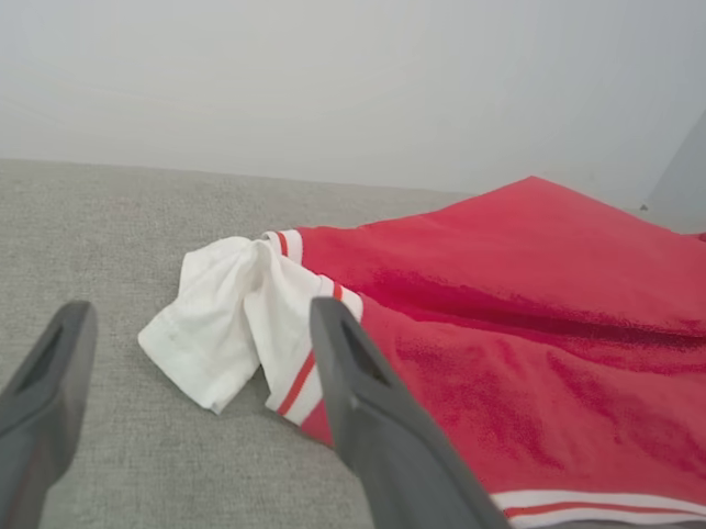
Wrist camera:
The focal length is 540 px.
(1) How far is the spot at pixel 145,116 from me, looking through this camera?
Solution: Around 501 mm
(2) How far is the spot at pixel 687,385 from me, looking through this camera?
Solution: Around 287 mm
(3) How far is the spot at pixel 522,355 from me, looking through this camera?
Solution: Around 250 mm
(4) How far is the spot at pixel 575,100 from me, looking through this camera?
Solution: Around 674 mm
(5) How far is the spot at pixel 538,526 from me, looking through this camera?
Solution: Around 219 mm
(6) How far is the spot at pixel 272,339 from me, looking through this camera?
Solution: Around 212 mm
